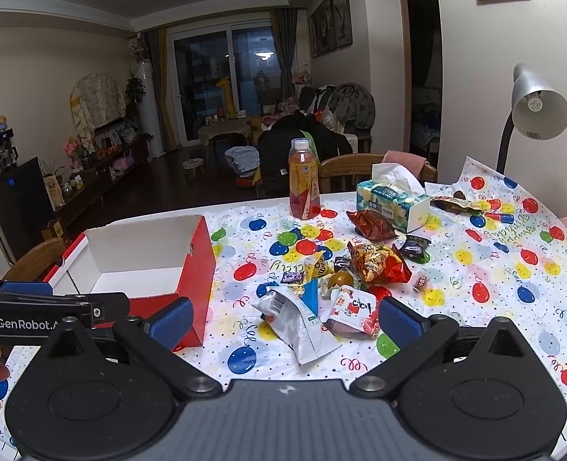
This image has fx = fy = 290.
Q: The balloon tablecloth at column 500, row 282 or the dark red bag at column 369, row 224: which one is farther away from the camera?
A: The dark red bag is more distant.
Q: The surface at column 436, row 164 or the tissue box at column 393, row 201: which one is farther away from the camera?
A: The surface at column 436, row 164 is more distant.
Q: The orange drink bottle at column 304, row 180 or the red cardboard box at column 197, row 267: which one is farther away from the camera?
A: The orange drink bottle is more distant.
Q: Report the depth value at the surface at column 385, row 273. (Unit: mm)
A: Its depth is about 432 mm.
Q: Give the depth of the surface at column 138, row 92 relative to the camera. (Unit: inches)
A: About 149.6 in.
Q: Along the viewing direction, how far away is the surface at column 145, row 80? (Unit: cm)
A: Roughly 388.6 cm.
